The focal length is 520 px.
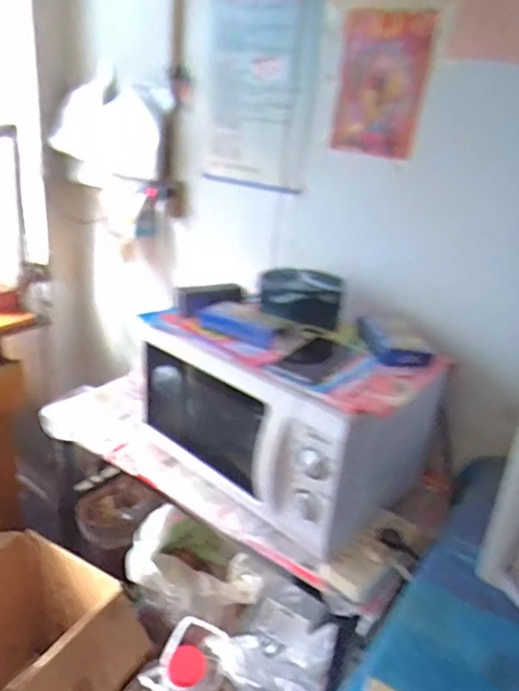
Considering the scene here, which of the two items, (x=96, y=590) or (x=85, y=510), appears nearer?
(x=96, y=590)

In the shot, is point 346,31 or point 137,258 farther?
point 137,258

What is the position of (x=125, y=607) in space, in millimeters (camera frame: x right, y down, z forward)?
(-287, 560, 1115)

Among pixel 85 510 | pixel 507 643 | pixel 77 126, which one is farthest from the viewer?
pixel 85 510

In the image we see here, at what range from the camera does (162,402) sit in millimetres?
994

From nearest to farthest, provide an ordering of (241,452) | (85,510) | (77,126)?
(241,452) < (77,126) < (85,510)

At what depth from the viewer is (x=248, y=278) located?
52.37 inches

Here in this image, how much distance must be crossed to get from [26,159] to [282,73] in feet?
3.12

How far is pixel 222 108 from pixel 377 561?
40.98 inches

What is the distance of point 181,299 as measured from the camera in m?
1.02

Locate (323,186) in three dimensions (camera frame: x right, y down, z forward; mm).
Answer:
(143, -359, 1177)

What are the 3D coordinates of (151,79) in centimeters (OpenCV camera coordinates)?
(-28.5, -70.2, 138.0)

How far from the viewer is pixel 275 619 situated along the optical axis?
1.35 metres

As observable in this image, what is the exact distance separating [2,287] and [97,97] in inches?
24.14

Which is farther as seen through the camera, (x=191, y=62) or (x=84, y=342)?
(x=84, y=342)

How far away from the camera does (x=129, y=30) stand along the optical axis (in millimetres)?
1381

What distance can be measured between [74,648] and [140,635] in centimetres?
16.3

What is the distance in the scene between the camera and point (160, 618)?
1.29 m

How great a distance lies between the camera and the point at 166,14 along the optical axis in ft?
4.32

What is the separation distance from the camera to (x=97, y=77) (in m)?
1.48

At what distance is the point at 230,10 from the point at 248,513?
1118 mm

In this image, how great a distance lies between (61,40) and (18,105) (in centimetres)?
23.6

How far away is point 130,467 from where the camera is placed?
40.97 inches
